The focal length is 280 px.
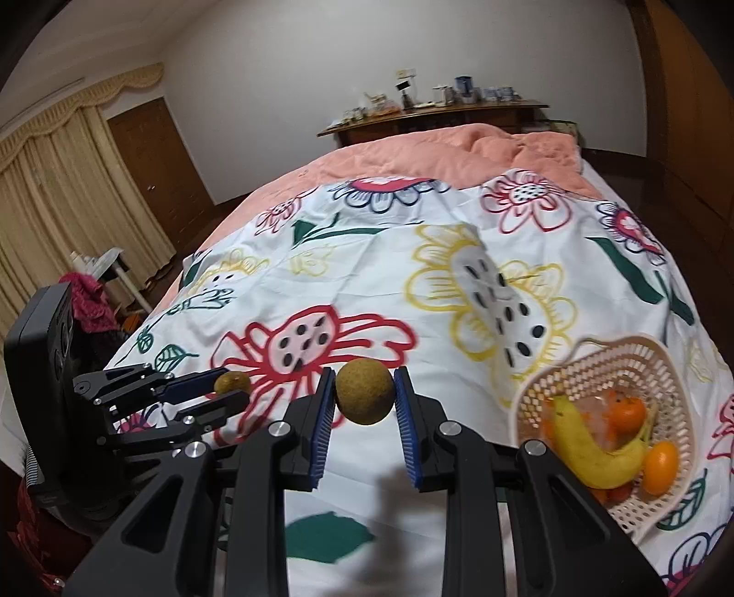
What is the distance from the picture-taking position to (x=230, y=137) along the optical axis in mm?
2738

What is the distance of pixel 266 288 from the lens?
1.066 feet

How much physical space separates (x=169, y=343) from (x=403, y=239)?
31.3 cm

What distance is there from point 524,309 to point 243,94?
345.3cm

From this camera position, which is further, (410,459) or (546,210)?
(546,210)

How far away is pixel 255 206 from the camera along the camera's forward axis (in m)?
1.201

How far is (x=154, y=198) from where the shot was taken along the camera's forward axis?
2.529 meters

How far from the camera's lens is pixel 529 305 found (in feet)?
1.014

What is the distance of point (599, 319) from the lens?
0.783 ft

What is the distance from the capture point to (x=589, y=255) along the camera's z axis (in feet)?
0.980

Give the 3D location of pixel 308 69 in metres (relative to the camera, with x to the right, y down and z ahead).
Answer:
(-0.552, -2.331, 2.049)

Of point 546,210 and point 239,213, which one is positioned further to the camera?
point 239,213

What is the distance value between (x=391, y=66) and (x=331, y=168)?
1892mm

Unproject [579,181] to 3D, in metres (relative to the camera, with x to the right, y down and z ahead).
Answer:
(0.598, -0.341, 0.561)

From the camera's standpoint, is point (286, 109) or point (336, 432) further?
point (286, 109)

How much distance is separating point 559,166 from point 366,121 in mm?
1992

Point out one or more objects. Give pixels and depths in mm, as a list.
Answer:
- salmon blanket (413,152): 768 mm
- brown door (156,156): 2438 mm
- white flower-print sheet (395,285): 267 mm

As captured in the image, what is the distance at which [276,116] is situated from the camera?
2.499m
